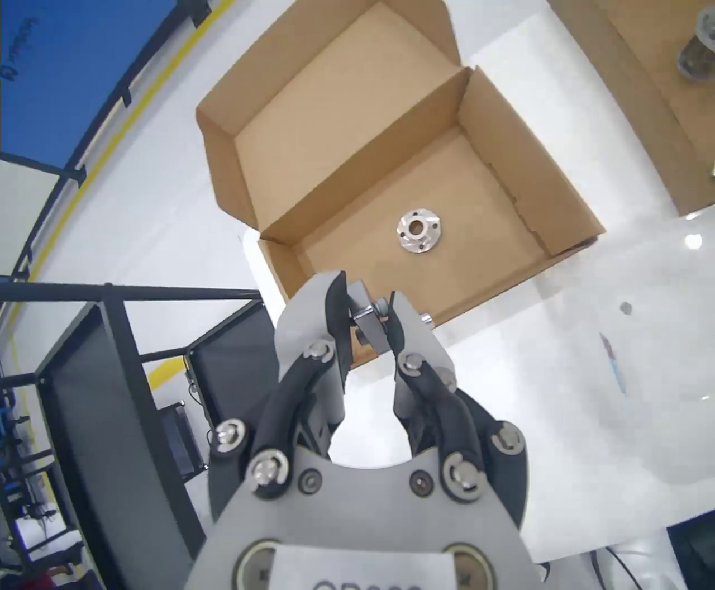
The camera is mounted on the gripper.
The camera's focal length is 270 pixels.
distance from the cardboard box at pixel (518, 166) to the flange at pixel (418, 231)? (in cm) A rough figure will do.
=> 12 centimetres
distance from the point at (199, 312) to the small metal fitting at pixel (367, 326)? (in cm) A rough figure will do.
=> 130 centimetres
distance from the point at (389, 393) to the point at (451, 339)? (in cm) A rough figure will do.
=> 11 centimetres
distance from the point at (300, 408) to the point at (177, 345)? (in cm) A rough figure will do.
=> 149 centimetres
